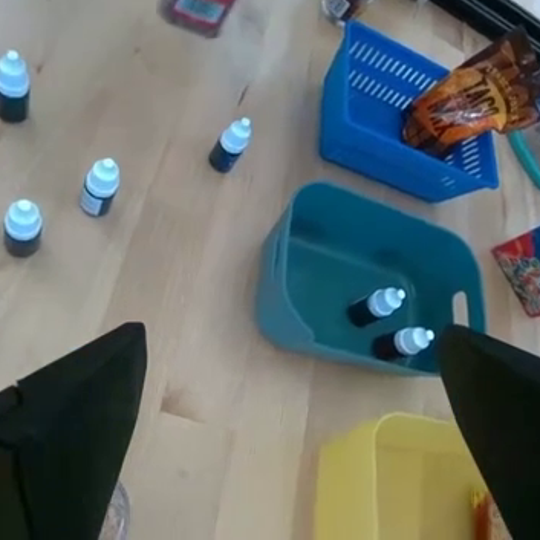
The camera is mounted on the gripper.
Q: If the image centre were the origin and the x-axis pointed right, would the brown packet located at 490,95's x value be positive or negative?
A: positive
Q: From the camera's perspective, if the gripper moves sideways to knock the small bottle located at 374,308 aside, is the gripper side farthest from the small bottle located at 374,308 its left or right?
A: left
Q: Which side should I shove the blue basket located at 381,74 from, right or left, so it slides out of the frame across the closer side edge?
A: left
